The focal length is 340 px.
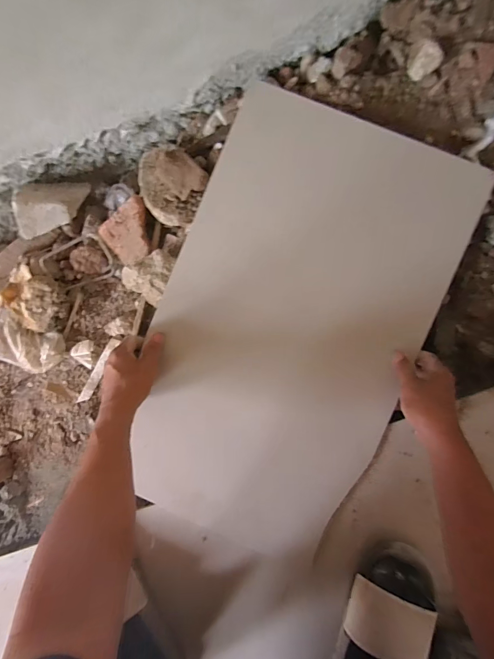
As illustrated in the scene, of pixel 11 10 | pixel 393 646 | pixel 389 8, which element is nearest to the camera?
pixel 11 10

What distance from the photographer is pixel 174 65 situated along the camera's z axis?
0.435 m

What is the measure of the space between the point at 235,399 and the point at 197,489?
142 mm

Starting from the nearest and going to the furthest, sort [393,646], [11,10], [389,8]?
[11,10] < [393,646] < [389,8]

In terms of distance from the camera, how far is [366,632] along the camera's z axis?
407mm

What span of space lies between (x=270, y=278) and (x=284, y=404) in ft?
0.594

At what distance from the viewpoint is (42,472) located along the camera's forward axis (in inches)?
21.07

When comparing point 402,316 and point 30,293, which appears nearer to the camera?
point 402,316

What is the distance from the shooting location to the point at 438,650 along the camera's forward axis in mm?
414

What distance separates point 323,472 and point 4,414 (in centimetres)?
51.0

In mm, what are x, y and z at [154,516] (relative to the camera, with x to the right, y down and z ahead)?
(-134, 271, 474)

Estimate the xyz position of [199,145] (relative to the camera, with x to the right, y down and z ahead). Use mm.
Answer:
(-69, -261, 512)

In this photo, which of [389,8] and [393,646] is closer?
[393,646]

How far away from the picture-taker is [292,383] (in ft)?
1.585

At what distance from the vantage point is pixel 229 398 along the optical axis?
0.494 meters

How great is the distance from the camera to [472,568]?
1.006ft

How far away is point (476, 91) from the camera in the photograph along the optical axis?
0.484 metres

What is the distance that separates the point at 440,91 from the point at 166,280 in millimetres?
453

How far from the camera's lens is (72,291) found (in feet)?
1.812

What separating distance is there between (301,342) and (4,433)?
49.8 centimetres

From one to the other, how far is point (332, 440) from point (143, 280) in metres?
0.349

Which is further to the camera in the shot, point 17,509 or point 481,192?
point 17,509

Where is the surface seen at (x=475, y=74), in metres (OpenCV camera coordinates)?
(0.299, -0.331, 0.480)
